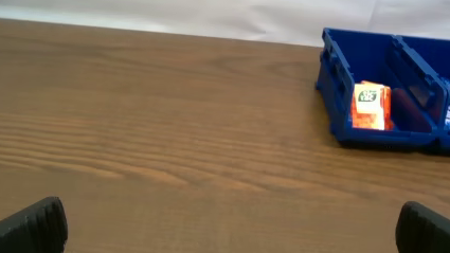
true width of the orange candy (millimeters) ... 42
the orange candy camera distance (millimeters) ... 377
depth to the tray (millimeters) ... 360
